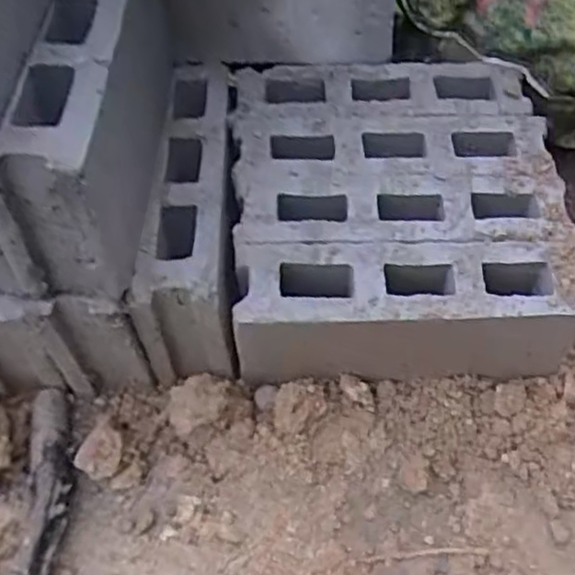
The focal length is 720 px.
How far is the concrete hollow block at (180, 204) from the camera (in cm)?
92.3
